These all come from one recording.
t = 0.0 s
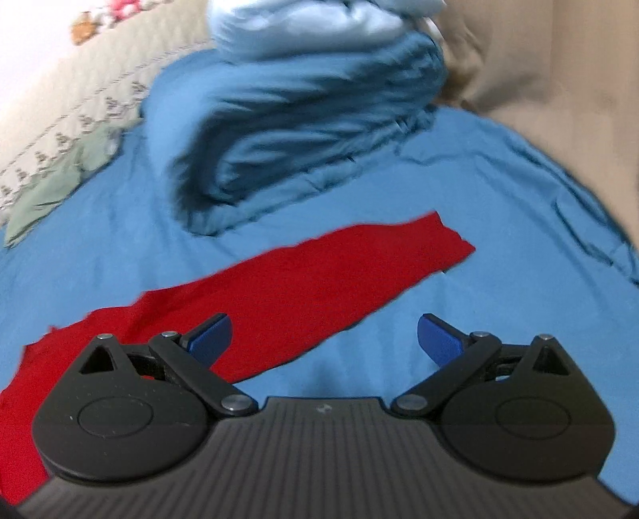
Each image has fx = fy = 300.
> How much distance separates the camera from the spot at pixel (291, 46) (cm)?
It's roughly 33.6 cm from the lens.
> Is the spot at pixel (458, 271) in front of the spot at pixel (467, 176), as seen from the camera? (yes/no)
yes
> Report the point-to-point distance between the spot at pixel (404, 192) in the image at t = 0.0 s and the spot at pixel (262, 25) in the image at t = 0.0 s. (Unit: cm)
Around 30.8 cm, point to point.
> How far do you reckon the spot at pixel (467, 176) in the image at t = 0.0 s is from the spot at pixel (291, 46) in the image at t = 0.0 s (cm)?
It's about 31.8 cm.
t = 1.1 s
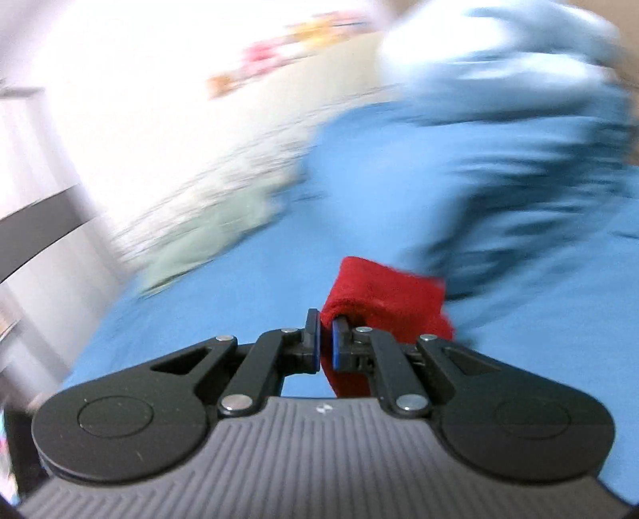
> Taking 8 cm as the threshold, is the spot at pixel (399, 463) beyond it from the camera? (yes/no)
no
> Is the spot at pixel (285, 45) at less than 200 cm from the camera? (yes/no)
yes
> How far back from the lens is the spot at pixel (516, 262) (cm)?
I'd say 30.9 cm.
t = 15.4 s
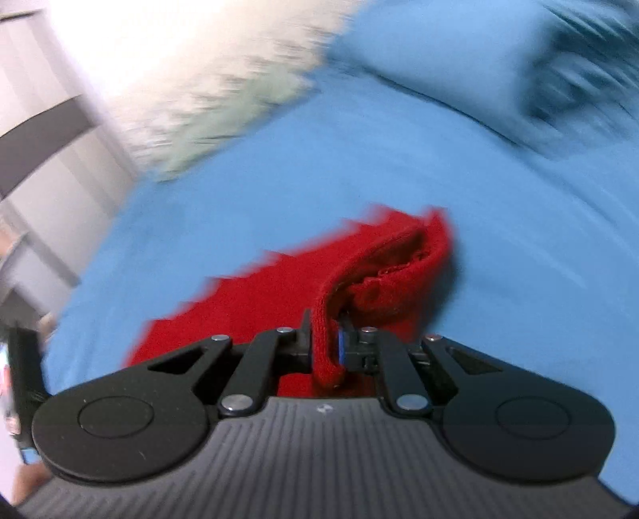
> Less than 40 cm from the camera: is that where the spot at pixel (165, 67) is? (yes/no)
no
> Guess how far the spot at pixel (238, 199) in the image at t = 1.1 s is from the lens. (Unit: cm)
Somewhere near 128.5 cm.
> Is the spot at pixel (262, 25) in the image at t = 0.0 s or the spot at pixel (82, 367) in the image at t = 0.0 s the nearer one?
Looks like the spot at pixel (82, 367) in the image at t = 0.0 s.
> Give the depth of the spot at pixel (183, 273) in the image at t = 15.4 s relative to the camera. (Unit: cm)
It's about 48.6 cm away.
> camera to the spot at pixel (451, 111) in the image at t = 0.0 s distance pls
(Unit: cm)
The camera is 48.4 cm from the spot at pixel (451, 111) in the image at t = 0.0 s.
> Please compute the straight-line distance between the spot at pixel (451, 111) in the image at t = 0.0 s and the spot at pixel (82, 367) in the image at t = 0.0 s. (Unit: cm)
About 60.6 cm, straight-line.
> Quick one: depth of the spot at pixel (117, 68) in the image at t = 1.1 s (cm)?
103.4 cm or so.
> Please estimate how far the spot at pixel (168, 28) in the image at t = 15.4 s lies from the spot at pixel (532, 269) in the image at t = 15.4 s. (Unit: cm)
Best guess: 159.5 cm.
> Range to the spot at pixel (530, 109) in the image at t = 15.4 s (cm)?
About 27.4 cm from the camera.
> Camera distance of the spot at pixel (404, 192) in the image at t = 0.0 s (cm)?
Roughly 40.8 cm from the viewpoint.
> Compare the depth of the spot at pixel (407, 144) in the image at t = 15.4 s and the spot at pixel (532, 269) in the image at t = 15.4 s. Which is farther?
The spot at pixel (407, 144) in the image at t = 15.4 s is farther.
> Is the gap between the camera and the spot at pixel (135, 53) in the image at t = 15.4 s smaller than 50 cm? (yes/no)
no
